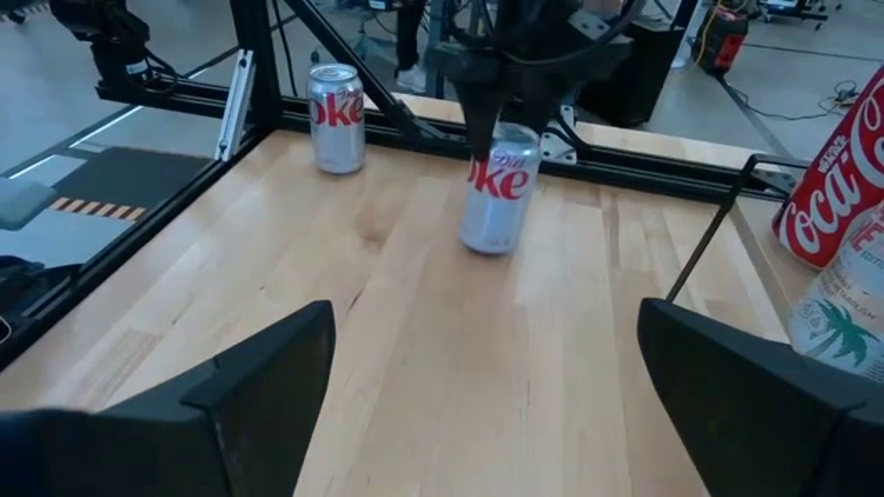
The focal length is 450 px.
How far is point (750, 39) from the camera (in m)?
4.16
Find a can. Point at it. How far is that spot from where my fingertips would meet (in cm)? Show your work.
Where the fingertips would meet: at (483, 323), depth: about 10.9 cm
Can: at (499, 187), depth: about 42.1 cm
Ahead = object depth - fingertip depth = 42.1 - 10.9 = 31.2 cm
Right of the fingertips: about 4.5 cm
Down from the fingertips: about -7.5 cm
Distance = sqrt(ahead^2 + right^2 + down^2) = sqrt(31.2^2 + 4.5^2 + (-7.5)^2) = 32.4 cm
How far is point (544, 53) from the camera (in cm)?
35.3
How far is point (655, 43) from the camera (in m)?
2.47
